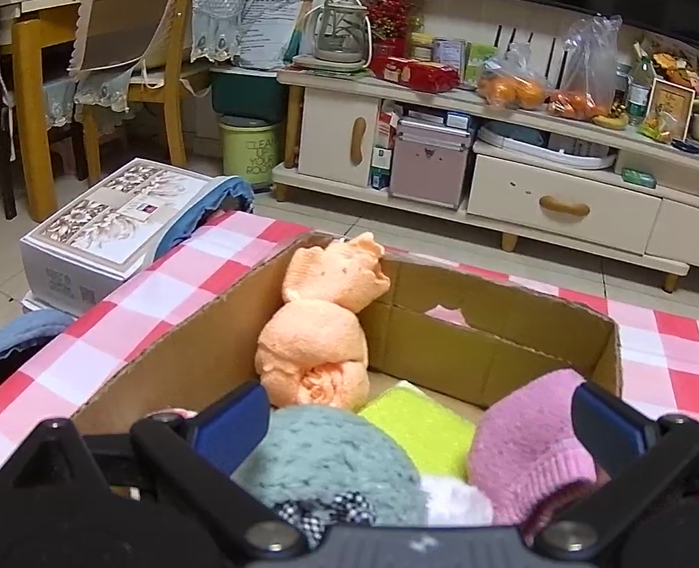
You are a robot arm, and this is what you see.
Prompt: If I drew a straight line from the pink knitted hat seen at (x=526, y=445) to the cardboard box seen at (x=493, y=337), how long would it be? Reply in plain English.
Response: 10.3cm

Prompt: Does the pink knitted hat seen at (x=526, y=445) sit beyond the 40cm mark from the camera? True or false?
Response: false

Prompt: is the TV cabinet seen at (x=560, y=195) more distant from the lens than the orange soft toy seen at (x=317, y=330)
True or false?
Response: true

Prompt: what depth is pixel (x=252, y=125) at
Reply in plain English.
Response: Around 153.7cm.

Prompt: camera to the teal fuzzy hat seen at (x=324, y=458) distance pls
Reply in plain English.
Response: Looks like 16.6cm.

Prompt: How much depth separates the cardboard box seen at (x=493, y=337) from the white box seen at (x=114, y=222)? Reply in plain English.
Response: Close to 23.3cm.

